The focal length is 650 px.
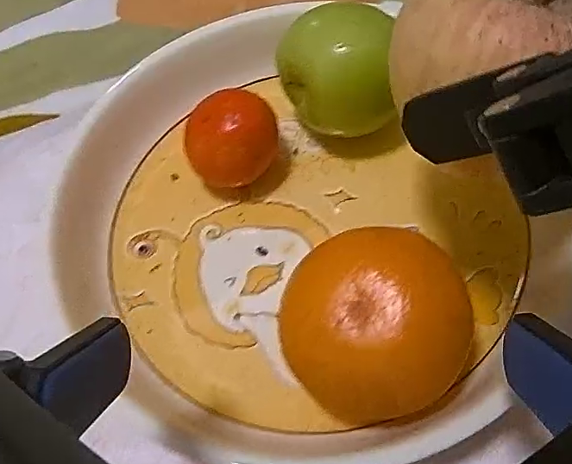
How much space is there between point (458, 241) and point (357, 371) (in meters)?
0.08

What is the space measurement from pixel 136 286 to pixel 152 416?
6.6cm

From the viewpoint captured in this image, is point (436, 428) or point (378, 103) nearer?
point (436, 428)

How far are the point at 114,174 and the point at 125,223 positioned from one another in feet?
0.07

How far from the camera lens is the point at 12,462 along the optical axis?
77mm

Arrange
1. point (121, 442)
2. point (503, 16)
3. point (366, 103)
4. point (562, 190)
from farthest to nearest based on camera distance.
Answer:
point (366, 103) > point (121, 442) > point (503, 16) > point (562, 190)

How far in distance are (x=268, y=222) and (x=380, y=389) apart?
0.302ft

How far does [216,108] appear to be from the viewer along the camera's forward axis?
0.24 metres

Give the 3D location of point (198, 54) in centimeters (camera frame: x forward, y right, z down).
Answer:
(26.9, -3.8, -7.6)

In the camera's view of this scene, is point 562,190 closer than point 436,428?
Yes

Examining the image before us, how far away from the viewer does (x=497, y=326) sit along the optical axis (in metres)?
0.21

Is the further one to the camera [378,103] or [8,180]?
[8,180]

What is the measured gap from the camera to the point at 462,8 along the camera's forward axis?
0.506ft

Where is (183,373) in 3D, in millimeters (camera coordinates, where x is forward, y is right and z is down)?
(218, -36, 49)

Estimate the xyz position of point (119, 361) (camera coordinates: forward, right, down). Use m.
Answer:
(0.143, -0.038, 0.030)

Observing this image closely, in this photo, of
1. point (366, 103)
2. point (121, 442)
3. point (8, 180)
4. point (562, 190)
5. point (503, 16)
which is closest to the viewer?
point (562, 190)

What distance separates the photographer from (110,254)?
24.4 cm

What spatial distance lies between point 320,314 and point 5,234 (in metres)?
0.16

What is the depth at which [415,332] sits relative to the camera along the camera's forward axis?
17.3cm

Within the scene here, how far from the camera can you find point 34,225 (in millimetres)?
264

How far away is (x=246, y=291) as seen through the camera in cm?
23.3

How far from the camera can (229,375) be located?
21.6cm

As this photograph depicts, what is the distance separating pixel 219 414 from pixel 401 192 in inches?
4.26
